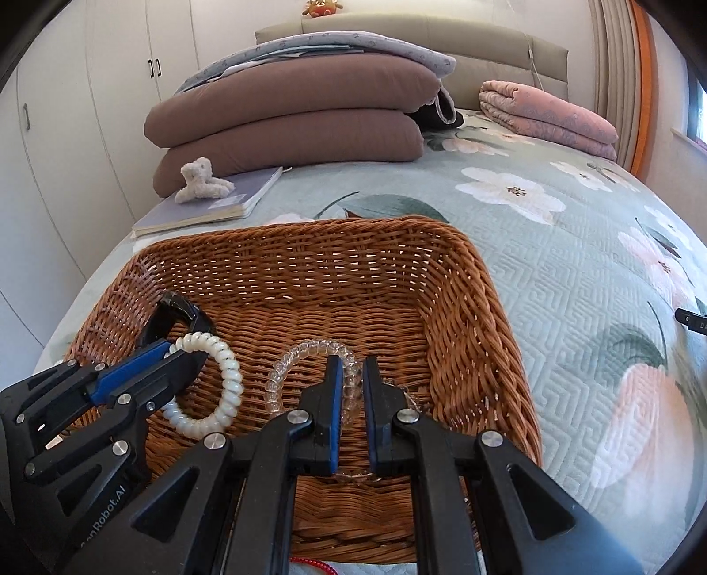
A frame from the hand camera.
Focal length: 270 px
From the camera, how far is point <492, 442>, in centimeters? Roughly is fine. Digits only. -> 6
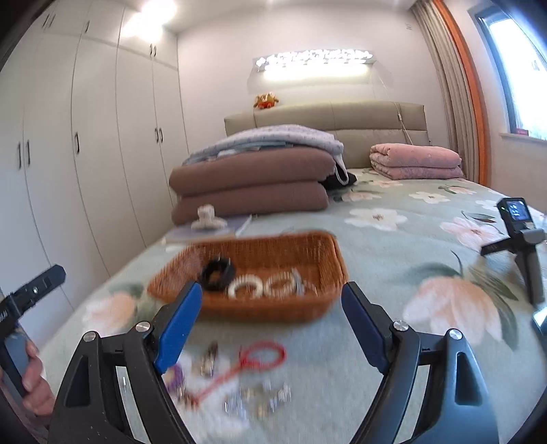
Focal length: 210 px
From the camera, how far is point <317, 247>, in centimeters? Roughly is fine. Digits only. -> 38
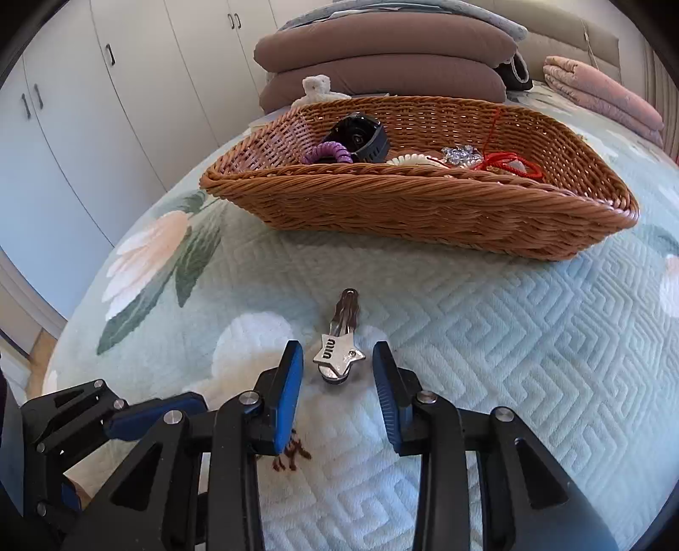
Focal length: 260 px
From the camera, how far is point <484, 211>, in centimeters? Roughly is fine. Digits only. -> 11
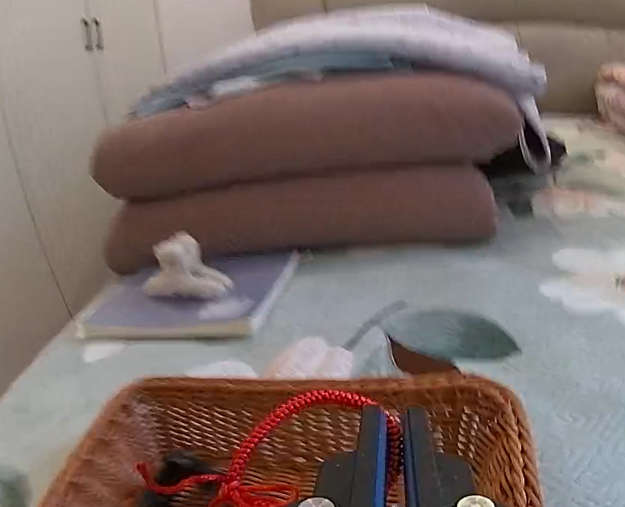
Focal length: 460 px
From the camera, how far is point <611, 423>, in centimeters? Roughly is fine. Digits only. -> 27
